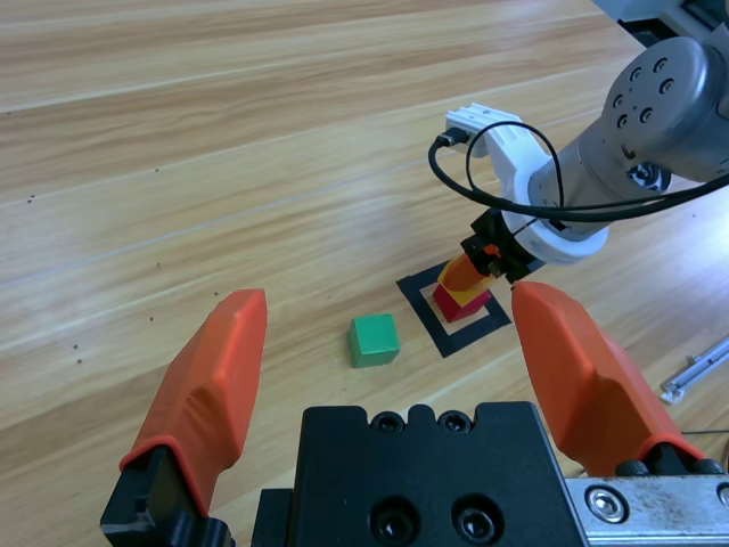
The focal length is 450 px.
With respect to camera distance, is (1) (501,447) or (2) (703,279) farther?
(2) (703,279)

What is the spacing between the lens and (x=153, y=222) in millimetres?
504

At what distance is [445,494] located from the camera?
2.78 inches

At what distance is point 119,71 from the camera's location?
0.612m

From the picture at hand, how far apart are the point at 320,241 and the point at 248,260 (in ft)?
0.284

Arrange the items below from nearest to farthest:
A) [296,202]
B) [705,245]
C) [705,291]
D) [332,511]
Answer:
[332,511], [296,202], [705,291], [705,245]

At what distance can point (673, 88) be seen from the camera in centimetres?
24.4

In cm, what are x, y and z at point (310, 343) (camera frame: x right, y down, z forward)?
(-5.5, 6.9, 46.6)

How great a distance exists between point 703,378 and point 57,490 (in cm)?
68.1

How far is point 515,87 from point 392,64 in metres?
0.217

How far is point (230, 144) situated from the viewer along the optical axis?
0.583 meters

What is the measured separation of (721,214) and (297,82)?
68.7 centimetres

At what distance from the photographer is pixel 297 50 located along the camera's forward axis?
70.5 centimetres

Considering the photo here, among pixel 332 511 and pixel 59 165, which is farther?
pixel 59 165

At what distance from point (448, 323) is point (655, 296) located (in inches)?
11.76

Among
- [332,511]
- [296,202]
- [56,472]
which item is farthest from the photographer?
[296,202]

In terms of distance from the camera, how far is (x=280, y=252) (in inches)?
20.26

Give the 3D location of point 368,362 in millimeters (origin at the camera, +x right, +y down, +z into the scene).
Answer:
(5, 87, 454)

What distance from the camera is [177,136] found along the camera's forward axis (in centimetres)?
57.3

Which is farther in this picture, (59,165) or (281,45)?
(281,45)

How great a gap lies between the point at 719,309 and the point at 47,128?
0.895 meters

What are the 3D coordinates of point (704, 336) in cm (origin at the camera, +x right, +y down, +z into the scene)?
(43.5, 7.6, 56.5)

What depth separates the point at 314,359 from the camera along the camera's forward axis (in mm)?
458
